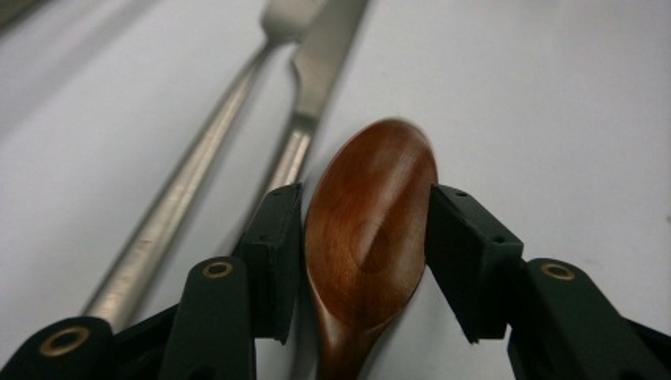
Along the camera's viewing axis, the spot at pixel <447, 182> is 0.131 m out.
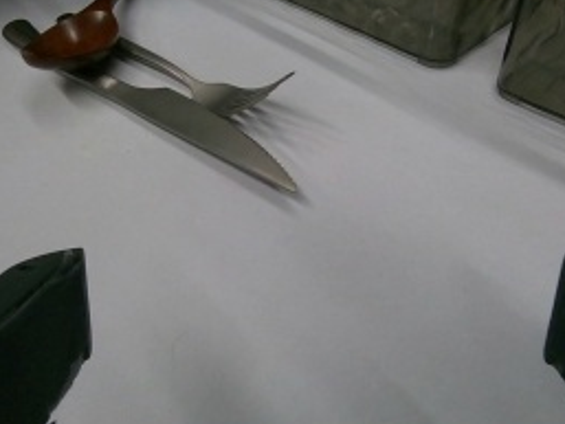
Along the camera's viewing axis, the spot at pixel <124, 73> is 0.246 m out.
